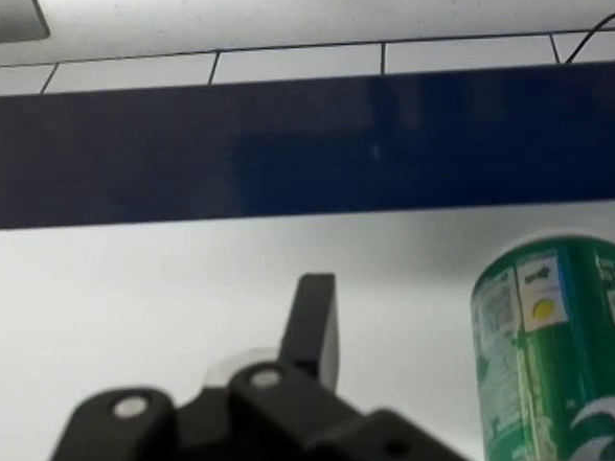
Depth comparison of the spot at (27, 219) and the can at pixel (574, 347): the farther is the spot at (27, 219).
The spot at (41, 359) is at a depth of 28.6 cm.
The photo places the spot at (98, 241) at a depth of 24.2 cm.
Looking through the camera, the spot at (357, 50) is about 92.3 cm away.
From the lens, the spot at (288, 156) is about 25.0 cm away.
The spot at (289, 33) appears at a camera distance of 92.6 cm.
